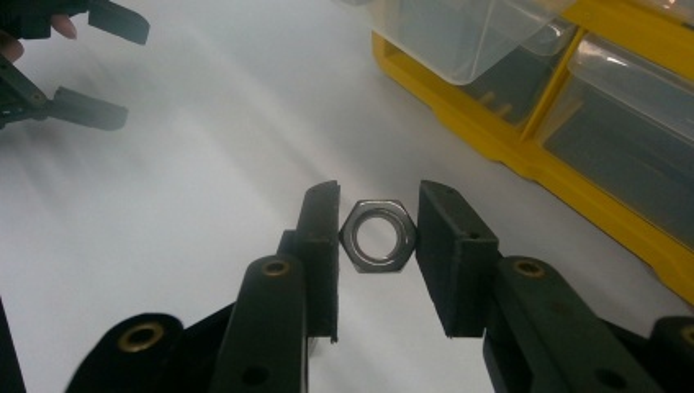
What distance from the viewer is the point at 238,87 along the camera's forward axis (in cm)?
31.2

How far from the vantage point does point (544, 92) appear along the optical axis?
198 mm

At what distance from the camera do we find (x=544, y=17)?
13.9cm

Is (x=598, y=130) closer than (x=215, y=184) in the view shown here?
Yes

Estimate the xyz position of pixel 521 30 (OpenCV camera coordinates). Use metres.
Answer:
(0.065, -0.062, 0.132)

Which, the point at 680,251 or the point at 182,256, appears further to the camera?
the point at 182,256

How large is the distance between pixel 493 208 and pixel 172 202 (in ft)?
0.742

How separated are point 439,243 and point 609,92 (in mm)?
132

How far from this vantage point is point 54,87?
328 mm

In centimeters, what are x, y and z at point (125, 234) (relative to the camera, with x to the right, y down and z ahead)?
(-15.6, 2.7, 25.0)

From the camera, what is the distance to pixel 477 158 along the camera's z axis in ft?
0.838

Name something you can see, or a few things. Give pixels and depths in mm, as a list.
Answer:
- steel hex nut [378, 236]: 234 mm

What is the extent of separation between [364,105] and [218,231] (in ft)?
0.488

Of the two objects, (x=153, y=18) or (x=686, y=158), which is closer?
(x=686, y=158)

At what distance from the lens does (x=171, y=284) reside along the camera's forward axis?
0.230 meters

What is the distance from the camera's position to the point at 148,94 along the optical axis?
317mm

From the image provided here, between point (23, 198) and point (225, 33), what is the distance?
0.221 meters

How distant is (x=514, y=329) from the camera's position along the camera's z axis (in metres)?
0.063
